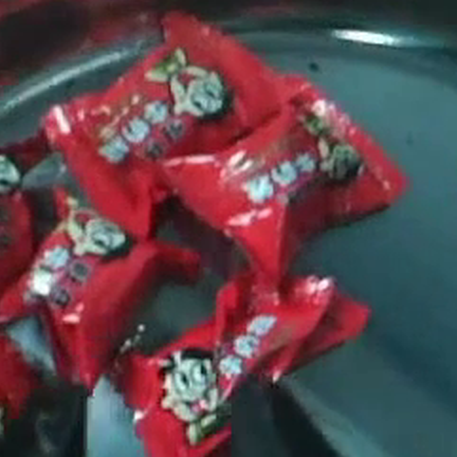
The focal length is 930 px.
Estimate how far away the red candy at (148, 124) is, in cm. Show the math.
True size ≈ 4.0 cm
Edge pixels: (84, 188), (234, 40)
Size in the image = √((234 - 84)² + (188 - 40)²) = 211 px
Depth = focal length × true size / size in the image = 930 × 4.0 / 211 = 17.6 cm
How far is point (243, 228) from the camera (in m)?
0.15
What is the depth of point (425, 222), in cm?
17.3
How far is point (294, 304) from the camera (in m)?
0.15
